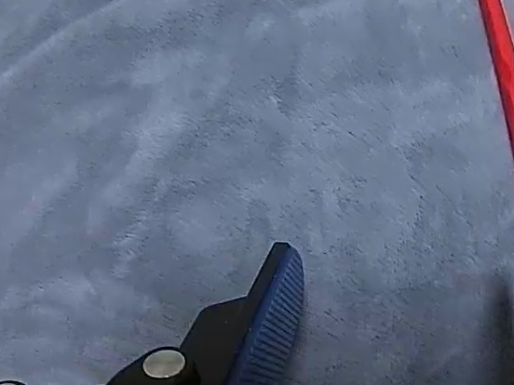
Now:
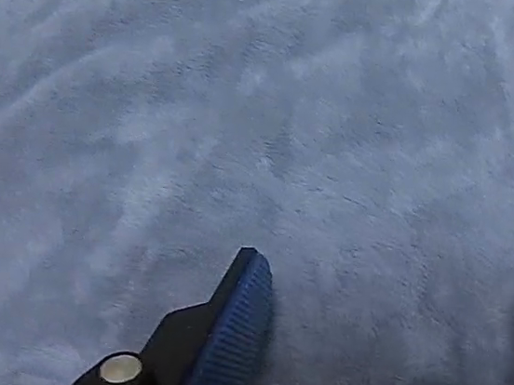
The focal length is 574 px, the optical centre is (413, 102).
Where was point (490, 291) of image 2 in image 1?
[484, 220]
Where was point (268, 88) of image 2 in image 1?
[277, 34]
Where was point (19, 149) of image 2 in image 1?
[36, 94]
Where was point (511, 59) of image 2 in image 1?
[504, 9]
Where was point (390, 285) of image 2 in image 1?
[391, 211]
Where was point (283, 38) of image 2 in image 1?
out of view
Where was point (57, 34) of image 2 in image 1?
out of view
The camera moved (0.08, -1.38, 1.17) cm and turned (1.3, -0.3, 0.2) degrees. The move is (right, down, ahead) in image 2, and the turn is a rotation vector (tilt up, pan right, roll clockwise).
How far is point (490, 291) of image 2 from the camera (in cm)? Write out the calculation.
Same point in image 1: (484, 220)
Lens distortion: too large to triangulate
Estimated depth ≈ 14.4 cm
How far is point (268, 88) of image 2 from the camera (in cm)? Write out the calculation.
Same point in image 1: (277, 34)
Lens distortion: small
Corrected for the turn = (277, 34) rotated by (-1.3, 0.3, -0.2) degrees = (280, 48)
Disparity in y = 48 − 88 = -40 px
Pixels from centre = 48 − 102 = -54 px
Depth = (focal length × move down − pixels from centre × move ahead) / disparity = (574 × (-1.38) − (-54) × 1.17) / (-40) = (-792.12 − (-63.18)) / (-40) = -728.94 / (-40) = 18.2 cm
